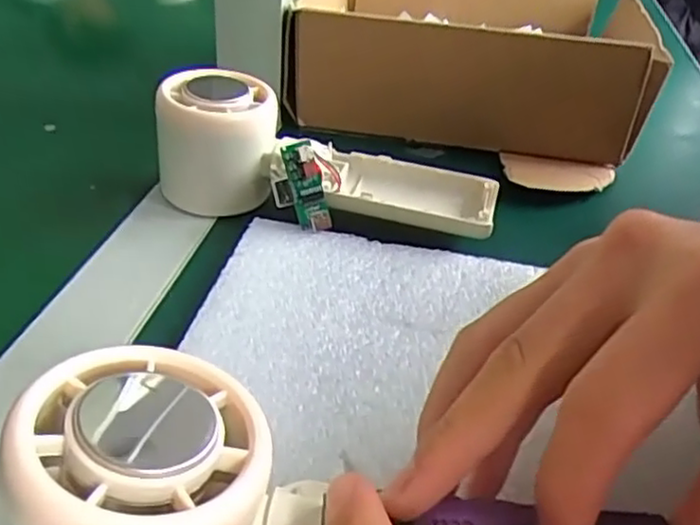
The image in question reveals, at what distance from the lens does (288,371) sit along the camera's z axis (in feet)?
0.812

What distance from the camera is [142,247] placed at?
32.5 centimetres

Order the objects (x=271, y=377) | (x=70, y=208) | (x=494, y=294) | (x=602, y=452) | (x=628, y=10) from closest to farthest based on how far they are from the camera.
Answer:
(x=602, y=452)
(x=271, y=377)
(x=494, y=294)
(x=628, y=10)
(x=70, y=208)

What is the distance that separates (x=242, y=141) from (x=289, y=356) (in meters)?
0.115

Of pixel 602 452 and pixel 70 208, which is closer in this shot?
pixel 602 452

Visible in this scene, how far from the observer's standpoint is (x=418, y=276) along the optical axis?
0.299 metres

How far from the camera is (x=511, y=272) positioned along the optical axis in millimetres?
303

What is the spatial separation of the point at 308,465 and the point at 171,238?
0.156 metres

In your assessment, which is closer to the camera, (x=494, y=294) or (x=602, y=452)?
(x=602, y=452)

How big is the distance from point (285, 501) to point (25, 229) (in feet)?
1.962

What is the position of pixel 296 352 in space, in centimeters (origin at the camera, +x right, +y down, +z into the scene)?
(-1.9, 3.3, 25.6)

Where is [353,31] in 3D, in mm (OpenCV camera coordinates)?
(2, -134, 408)

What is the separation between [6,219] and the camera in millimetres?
666

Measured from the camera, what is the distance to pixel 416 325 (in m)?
0.274

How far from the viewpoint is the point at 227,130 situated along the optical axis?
1.029 ft

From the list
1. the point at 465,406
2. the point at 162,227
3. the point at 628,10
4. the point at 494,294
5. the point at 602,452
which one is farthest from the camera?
the point at 628,10

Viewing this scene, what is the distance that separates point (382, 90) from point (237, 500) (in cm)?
38.5

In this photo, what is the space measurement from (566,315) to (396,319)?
0.359 ft

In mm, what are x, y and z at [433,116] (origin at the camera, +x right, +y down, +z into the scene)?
(62, -109, 524)

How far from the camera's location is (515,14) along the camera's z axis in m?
0.688

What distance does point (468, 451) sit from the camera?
16.9 centimetres

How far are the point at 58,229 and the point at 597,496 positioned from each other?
0.646m

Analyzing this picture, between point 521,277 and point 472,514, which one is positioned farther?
point 521,277
